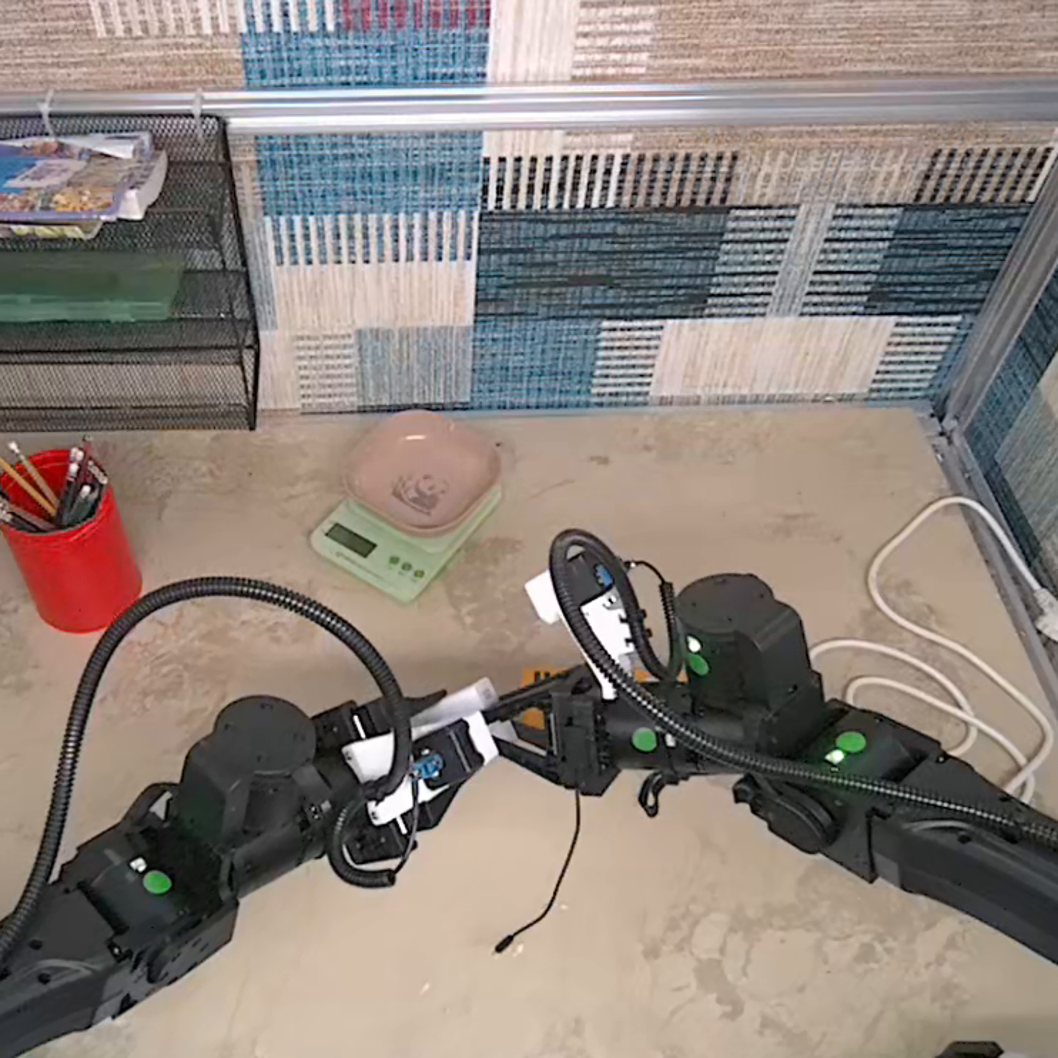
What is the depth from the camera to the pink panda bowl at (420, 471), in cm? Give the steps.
Real size: about 15.7 cm
Opposite edges: (345, 471), (496, 471)
Size in the image = 496 - 345 = 151 px
Focal length: about 1080 px
Distance from the camera = focal length * real size / size in the image = 1080 * 15.7 / 151 = 112.3 cm
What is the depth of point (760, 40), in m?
0.939
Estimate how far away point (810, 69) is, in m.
0.961
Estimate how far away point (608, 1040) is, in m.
0.818
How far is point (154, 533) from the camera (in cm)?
114.2
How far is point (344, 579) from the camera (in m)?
1.077
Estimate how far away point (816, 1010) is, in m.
0.833
